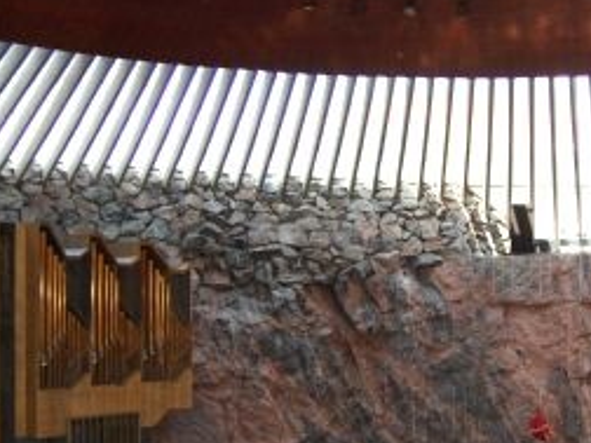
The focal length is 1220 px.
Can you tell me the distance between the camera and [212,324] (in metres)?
20.2

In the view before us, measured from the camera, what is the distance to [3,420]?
47.5ft

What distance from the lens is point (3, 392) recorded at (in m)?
14.5

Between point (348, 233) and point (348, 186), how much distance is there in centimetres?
153

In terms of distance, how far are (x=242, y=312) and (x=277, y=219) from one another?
7.07 feet

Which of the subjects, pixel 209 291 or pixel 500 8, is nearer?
pixel 500 8

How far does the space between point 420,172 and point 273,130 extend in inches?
123

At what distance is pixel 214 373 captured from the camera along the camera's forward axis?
20.0 meters

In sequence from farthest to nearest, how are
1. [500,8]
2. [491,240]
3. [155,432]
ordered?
1. [491,240]
2. [155,432]
3. [500,8]

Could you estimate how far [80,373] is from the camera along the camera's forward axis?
15.5 metres

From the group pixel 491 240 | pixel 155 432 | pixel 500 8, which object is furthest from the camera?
pixel 491 240

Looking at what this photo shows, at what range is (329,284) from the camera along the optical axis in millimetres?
20762

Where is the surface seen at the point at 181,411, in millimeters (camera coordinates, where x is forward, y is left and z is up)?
(19578, 1791, -3022)

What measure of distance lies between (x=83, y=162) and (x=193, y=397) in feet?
15.4

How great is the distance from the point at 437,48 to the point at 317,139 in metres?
6.93

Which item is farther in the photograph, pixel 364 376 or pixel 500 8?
pixel 364 376

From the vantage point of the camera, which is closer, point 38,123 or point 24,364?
point 24,364

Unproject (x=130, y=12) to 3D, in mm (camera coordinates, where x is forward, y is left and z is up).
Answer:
(13966, 1828, 2331)

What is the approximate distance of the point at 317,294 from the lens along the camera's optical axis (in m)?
20.8

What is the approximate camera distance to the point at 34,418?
14.5 metres

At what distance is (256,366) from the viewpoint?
2027cm

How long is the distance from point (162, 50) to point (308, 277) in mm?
6170

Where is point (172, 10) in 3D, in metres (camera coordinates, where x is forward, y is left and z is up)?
(13.84, 1.35, 2.35)
